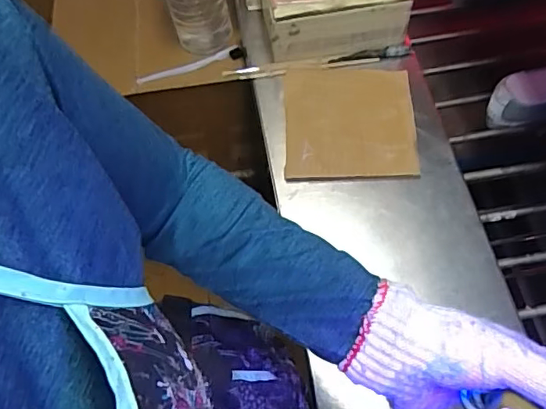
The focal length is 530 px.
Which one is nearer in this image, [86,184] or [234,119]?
[86,184]

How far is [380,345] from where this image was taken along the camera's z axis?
0.303 meters

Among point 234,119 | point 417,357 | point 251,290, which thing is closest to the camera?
point 417,357

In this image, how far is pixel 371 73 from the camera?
0.751 meters

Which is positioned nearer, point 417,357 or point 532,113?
point 417,357

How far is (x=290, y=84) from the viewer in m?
0.747

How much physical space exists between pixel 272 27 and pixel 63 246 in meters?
0.585

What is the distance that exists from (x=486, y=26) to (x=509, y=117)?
224mm

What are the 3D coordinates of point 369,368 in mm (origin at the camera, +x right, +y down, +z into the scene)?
(57, 96, 306)

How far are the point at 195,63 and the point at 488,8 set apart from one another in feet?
1.701

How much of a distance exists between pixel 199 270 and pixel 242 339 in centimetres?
12.5

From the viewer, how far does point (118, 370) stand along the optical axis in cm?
17.8

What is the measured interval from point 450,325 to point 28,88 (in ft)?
0.791

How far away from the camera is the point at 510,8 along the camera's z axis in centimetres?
92.2

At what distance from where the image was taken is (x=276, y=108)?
765 millimetres

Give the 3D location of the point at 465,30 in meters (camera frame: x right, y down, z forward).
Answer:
(0.321, -0.288, 0.862)

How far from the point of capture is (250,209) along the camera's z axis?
36.6cm

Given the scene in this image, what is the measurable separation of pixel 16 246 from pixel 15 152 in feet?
0.103

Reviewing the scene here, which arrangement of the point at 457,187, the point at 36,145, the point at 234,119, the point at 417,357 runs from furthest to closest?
the point at 234,119, the point at 457,187, the point at 417,357, the point at 36,145

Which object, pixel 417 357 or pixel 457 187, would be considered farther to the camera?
pixel 457 187

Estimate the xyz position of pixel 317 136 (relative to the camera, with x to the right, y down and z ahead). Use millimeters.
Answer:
(61, -89, 692)

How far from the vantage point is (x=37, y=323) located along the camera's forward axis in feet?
0.588

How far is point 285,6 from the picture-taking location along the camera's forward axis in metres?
0.697
